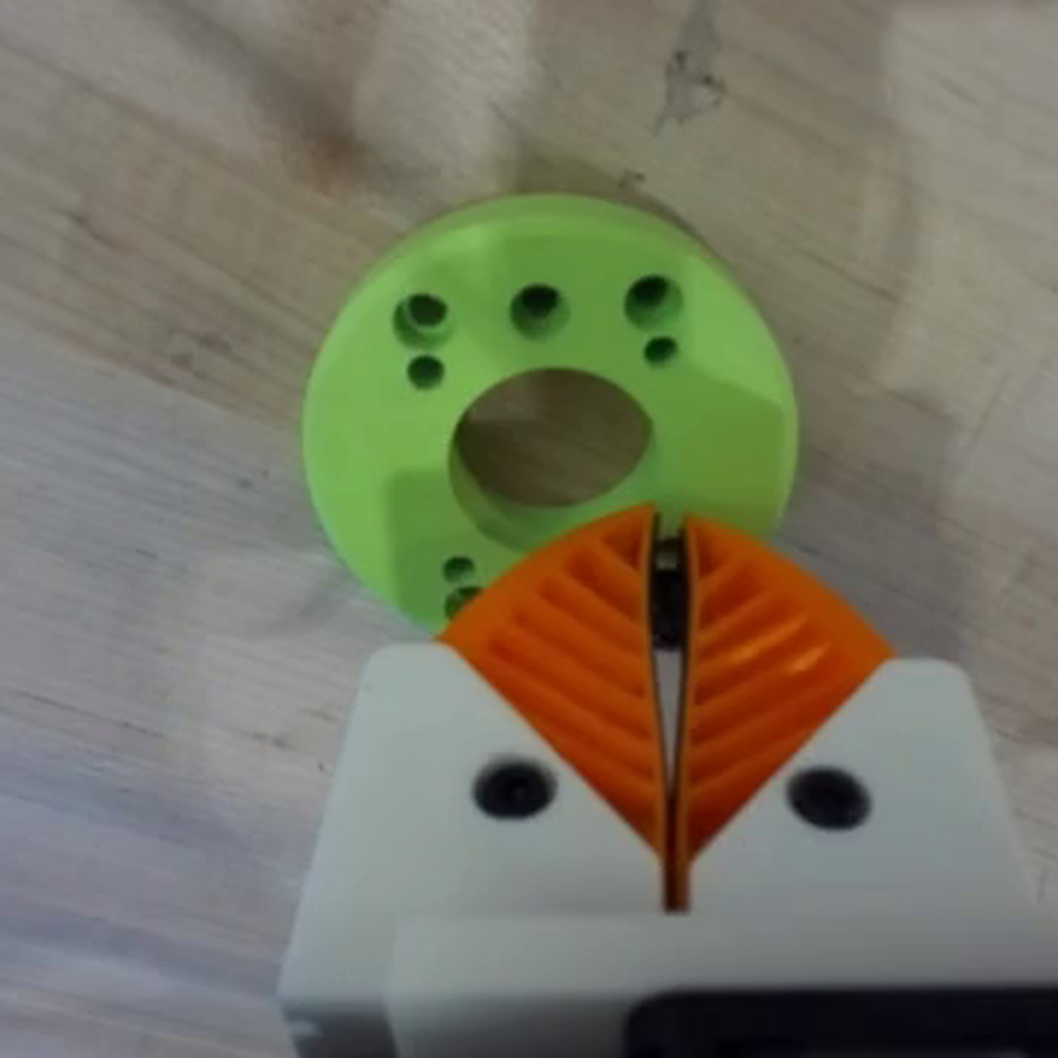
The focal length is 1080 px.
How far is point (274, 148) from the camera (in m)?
0.182
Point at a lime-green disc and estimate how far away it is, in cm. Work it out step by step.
Pixel: (548, 280)
Edge pixels: (307, 458), (765, 328)
Span in pixels = √((765 - 307)² + (458 - 328)²) = 476 px
Physical span ≈ 8.3 cm
Depth = focal length · physical span / span in pixels = 1080 · 8.3 / 476 = 18.8 cm
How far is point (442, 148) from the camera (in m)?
0.185
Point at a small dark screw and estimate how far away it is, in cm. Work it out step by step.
Pixel: (515, 789)
Edge pixels: (474, 790), (553, 790)
Span in pixels = 553 - 474 = 79 px
Physical span ≈ 1.1 cm
Depth = focal length · physical span / span in pixels = 1080 · 1.1 / 79 = 15.0 cm
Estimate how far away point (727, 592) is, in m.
0.179
